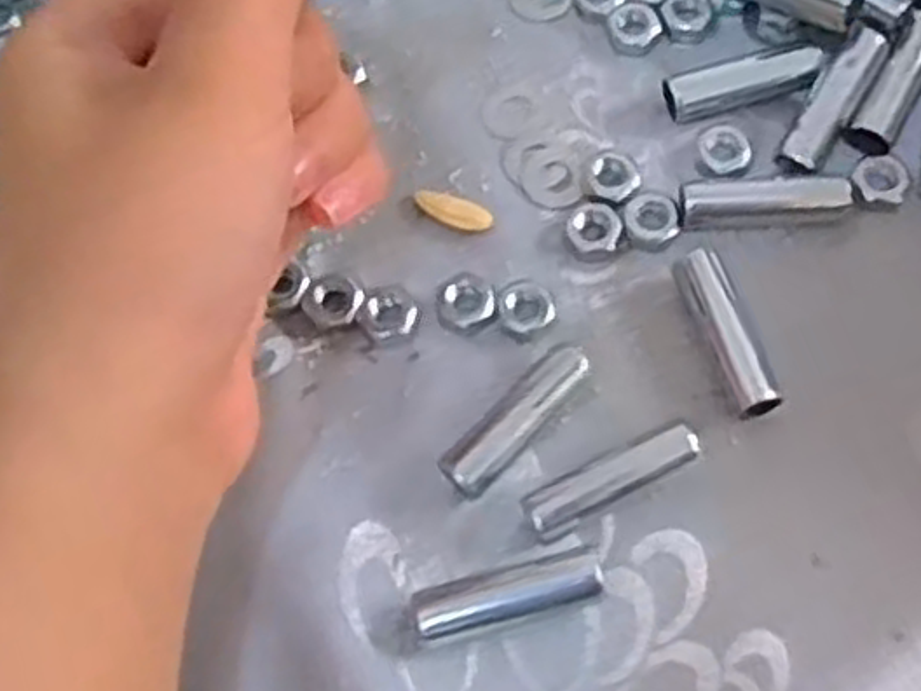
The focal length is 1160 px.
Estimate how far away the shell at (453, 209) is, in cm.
28.2
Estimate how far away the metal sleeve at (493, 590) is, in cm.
23.9
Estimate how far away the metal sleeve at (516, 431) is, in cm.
25.5
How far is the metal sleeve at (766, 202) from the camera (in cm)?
27.7
